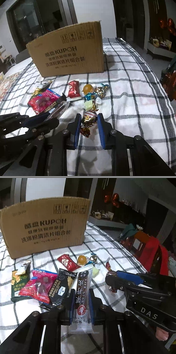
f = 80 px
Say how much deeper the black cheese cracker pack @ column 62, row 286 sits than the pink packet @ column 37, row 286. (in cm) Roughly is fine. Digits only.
3
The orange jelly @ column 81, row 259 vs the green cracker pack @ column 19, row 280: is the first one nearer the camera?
no
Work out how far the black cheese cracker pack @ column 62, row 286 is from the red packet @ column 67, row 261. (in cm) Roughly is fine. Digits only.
6
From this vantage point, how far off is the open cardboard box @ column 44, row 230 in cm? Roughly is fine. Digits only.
17
